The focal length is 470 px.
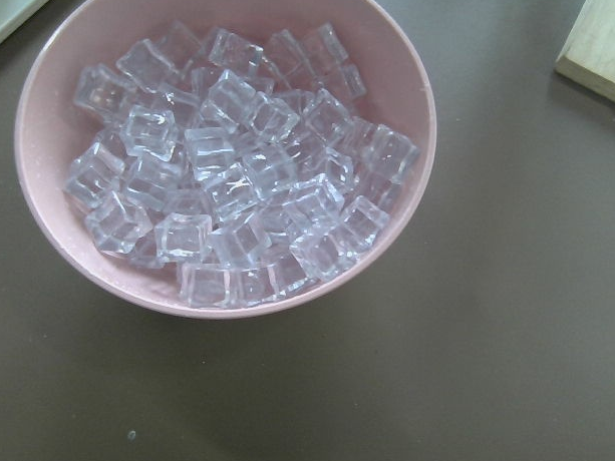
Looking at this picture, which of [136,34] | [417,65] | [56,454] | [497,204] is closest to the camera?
[417,65]

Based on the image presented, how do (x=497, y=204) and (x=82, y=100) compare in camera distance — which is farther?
(x=497, y=204)

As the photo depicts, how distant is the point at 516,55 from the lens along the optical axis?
34.8cm

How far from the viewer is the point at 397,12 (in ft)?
1.159

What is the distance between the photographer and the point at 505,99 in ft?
1.110

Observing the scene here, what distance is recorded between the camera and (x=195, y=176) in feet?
0.799

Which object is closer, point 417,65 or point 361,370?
point 417,65

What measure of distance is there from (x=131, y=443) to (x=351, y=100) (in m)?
0.234

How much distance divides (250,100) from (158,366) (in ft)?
0.546

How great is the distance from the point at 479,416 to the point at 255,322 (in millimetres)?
149

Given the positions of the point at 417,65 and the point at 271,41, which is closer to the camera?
the point at 417,65

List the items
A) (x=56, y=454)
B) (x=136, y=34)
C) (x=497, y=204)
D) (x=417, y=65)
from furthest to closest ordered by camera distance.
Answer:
1. (x=497, y=204)
2. (x=56, y=454)
3. (x=136, y=34)
4. (x=417, y=65)

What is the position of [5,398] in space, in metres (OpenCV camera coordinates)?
(-0.177, 0.099, 0.275)

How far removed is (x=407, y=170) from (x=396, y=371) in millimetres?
133

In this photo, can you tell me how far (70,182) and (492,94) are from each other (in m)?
0.284

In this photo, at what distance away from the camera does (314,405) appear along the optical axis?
0.924ft

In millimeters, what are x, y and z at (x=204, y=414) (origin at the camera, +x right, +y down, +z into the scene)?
(-61, 109, 277)

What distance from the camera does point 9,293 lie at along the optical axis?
0.289m

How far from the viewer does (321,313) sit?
295mm

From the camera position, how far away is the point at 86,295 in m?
0.291

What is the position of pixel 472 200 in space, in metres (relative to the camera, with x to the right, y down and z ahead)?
(0.113, -0.020, 0.319)

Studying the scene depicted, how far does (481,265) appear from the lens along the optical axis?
308 mm

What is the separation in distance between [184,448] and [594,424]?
0.821 ft
